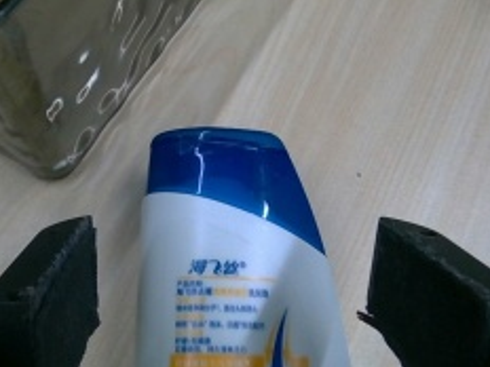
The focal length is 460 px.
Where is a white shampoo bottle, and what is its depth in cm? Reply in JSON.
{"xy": [243, 353], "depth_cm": 11.0}
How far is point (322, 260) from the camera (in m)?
0.13
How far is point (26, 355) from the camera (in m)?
0.07
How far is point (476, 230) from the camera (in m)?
0.16
